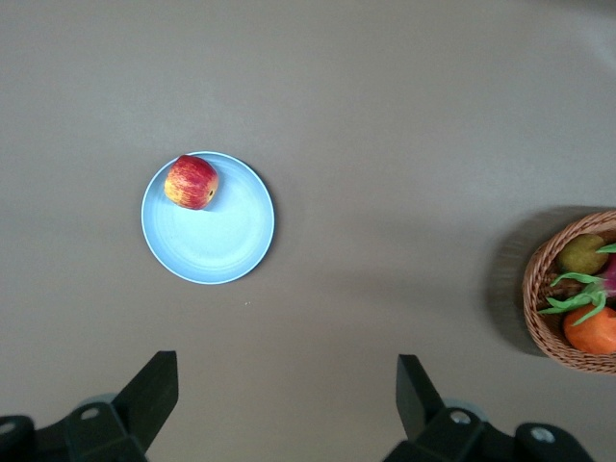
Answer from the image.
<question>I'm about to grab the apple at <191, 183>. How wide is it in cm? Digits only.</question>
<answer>6.7</answer>
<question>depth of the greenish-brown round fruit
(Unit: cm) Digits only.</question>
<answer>52.9</answer>
